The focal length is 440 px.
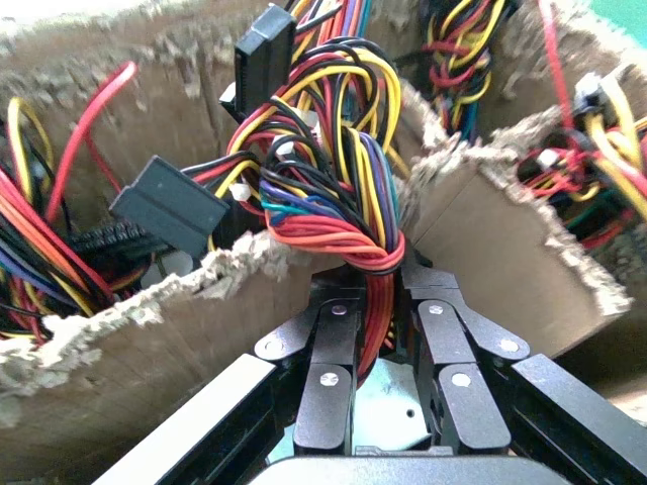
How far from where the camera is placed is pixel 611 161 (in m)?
0.141

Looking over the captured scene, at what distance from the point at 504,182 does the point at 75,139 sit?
0.474 feet

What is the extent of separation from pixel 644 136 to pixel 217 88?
6.37 inches

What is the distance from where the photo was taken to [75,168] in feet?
0.630

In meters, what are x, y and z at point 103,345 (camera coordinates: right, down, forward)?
(-0.064, 0.030, 0.132)

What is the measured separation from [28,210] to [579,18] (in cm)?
21.7

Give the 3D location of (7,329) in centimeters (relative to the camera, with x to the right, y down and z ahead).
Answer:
(-14.5, 4.0, 20.9)

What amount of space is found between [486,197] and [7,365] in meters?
0.161

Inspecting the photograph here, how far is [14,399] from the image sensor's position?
12.7cm

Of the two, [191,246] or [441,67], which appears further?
[441,67]

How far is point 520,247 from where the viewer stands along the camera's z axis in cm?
16.2

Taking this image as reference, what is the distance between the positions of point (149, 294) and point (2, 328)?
12.7 centimetres

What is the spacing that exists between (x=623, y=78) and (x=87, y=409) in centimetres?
23.4

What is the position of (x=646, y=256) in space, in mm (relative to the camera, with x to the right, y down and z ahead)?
(136, 6, 176)

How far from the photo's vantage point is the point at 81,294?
6.32 inches

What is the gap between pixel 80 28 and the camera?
0.156m

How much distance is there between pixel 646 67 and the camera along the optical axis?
161 mm

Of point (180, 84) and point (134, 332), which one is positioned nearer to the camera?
point (134, 332)

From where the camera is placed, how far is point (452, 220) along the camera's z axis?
18.3 cm

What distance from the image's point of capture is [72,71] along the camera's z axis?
16.1 centimetres

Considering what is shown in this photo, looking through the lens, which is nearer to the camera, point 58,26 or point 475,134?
point 58,26
